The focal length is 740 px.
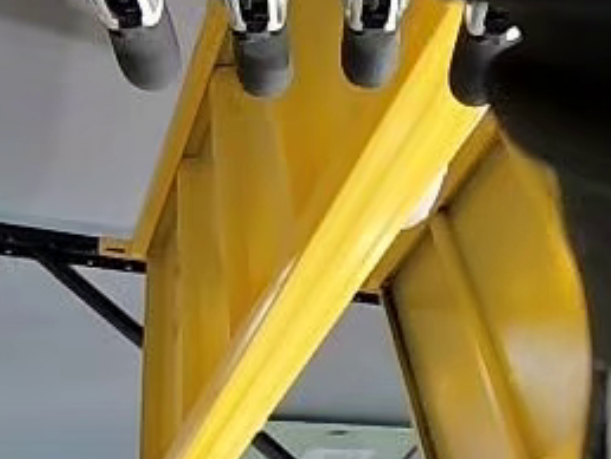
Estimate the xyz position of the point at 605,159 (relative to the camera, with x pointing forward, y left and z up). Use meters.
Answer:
(0.060, -0.024, 0.006)

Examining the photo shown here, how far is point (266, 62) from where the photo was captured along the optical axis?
194 mm

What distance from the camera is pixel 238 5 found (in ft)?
0.57

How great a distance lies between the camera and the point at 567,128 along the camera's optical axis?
6.3 cm

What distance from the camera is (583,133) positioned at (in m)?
0.06

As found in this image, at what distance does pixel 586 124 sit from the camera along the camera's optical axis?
2.42 inches

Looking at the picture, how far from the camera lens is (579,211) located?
0.219 feet

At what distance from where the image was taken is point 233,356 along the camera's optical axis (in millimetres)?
500

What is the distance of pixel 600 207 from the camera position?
6.4cm

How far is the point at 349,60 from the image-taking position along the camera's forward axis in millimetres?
192

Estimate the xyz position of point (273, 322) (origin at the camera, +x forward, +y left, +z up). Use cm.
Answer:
(45.6, 2.0, -5.8)

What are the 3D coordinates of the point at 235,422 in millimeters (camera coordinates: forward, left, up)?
(544, 51, -142)
